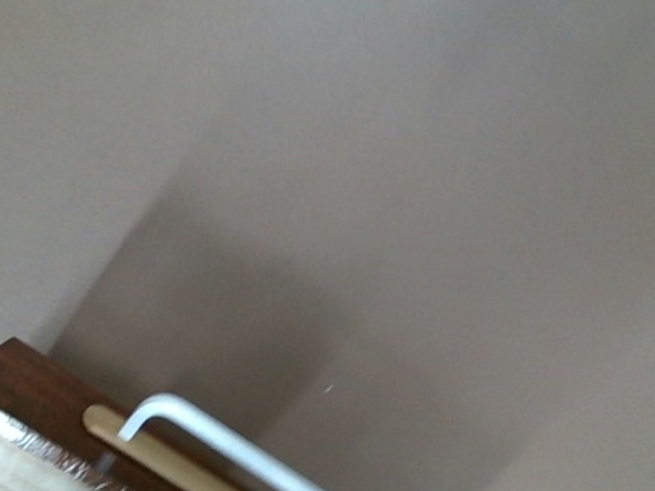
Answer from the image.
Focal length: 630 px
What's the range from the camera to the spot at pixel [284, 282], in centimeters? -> 46.7 centimeters
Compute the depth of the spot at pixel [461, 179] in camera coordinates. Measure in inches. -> 18.1 inches
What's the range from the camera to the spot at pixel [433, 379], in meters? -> 0.489 meters
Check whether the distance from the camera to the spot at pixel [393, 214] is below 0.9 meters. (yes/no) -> Yes
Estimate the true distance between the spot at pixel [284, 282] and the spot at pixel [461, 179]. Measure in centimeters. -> 15.1 centimeters
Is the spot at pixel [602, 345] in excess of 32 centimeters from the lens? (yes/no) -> Yes
